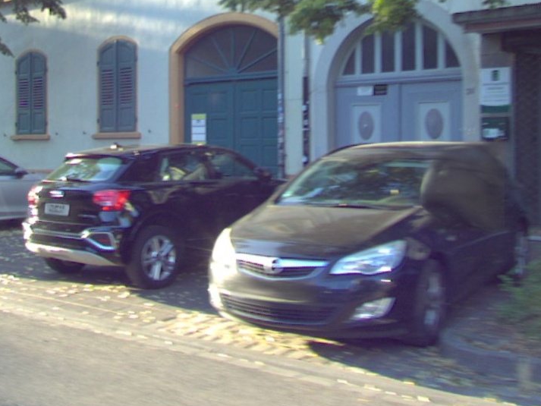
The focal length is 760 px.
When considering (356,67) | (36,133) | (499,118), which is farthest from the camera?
(36,133)

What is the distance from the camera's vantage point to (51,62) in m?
18.0

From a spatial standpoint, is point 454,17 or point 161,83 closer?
point 454,17

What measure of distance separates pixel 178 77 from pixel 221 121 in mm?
1377

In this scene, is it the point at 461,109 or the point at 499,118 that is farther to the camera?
the point at 461,109

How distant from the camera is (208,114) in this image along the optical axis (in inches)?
613

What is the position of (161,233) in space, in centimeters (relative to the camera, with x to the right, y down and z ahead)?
(-116, 31, 792)

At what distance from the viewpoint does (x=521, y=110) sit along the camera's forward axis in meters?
11.7

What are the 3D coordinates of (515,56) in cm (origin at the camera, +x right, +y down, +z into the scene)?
(361, -214, 1162)

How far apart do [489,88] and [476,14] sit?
5.79ft

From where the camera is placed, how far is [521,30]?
37.9 ft

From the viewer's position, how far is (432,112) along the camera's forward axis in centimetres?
1283

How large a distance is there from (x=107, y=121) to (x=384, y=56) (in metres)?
6.78

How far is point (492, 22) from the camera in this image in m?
10.4

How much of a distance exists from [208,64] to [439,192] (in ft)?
29.2

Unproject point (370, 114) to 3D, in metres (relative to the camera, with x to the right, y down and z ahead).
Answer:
(1.72, -1.53, 13.49)

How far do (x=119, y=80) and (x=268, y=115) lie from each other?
13.4 ft

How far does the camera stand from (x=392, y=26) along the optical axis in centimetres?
826

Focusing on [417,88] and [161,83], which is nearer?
[417,88]

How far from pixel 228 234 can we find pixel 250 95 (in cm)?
920

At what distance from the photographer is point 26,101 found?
18.7 m

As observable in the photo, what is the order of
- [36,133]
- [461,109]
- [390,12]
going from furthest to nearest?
1. [36,133]
2. [461,109]
3. [390,12]

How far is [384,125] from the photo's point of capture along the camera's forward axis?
13.3 meters
